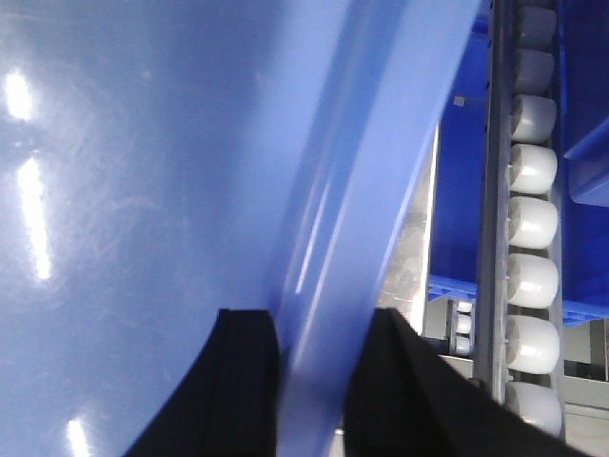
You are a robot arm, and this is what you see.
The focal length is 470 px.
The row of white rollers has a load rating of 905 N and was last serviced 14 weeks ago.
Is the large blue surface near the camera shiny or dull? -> shiny, with bright reflections
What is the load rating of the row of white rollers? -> 905 N
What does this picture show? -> A shiny, curved blue surface fills much of the view, with dark blurry gripper tips at the bottom and a row of white rollers beside more blue surfaces on the right.
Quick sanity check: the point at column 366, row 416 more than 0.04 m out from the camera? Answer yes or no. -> yes
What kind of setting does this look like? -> a rack or conveyor with rollers
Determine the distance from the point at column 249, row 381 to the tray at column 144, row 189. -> around 0.084 m
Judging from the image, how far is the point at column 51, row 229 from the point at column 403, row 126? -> around 0.120 m
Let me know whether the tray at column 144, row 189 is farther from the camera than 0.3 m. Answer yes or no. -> no
